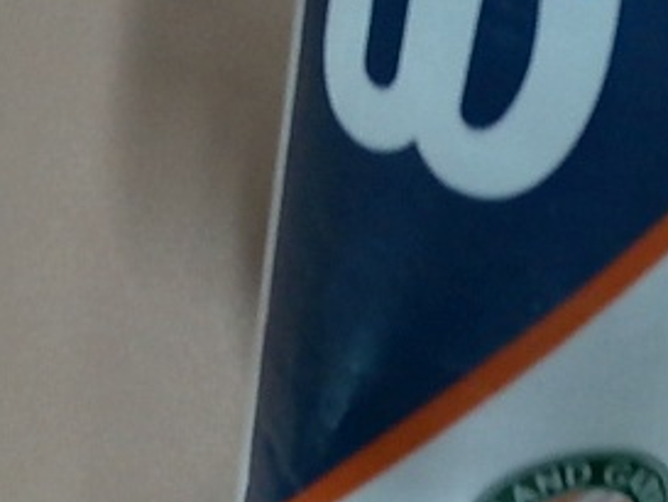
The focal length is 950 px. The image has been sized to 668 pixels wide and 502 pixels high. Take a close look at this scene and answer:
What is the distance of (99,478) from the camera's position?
0.723ft

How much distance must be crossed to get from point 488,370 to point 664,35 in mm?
42

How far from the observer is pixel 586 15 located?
0.287ft

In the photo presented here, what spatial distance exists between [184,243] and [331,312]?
3.16 inches

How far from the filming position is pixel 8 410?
0.22 metres

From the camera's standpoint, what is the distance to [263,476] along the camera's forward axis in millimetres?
138

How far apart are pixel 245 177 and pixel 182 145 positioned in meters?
0.01

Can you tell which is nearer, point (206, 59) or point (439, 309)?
point (439, 309)

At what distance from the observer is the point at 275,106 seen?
0.17m

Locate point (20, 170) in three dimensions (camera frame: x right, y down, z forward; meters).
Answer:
(-0.059, -0.015, 0.190)

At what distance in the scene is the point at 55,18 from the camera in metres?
0.18

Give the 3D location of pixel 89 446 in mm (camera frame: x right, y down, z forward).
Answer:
(-53, 43, 217)

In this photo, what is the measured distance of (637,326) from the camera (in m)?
0.10

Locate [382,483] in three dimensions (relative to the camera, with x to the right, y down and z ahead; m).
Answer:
(0.006, 0.029, 0.119)

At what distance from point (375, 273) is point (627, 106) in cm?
3.4

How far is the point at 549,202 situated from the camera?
0.10 meters

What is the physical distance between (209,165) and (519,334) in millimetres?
93

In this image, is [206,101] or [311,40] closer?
[311,40]

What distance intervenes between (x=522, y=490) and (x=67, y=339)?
0.397 feet

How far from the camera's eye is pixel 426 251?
104 millimetres
